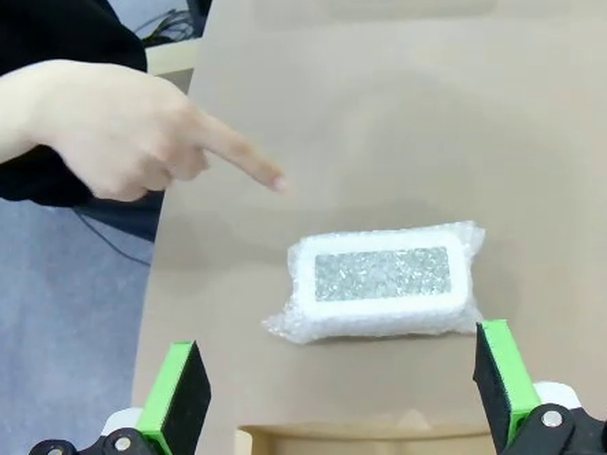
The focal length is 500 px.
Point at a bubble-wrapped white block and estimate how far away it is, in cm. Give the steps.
Position in the image: (398, 283)
Edge pixels: (371, 232), (378, 336)
Size in the image = √((378 − 371)² + (336 − 232)²) = 104 px
Actual size ≈ 8.7 cm
Distance = focal length × actual size / size in the image = 500 × 8.7 / 104 = 41.8 cm
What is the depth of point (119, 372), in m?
1.403
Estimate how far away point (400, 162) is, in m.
0.512
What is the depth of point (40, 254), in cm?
166.1
